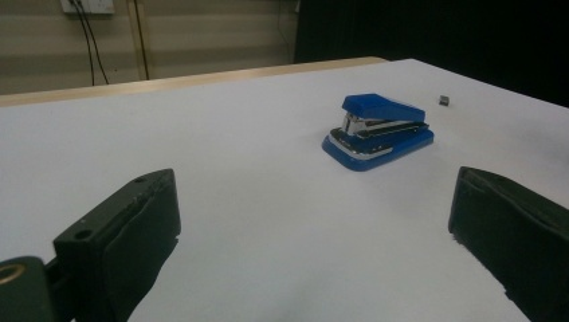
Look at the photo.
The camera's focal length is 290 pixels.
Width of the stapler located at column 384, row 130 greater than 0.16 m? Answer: No
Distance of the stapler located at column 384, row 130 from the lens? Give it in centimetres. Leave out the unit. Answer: 29.1
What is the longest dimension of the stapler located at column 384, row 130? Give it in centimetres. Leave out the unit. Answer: 11.0
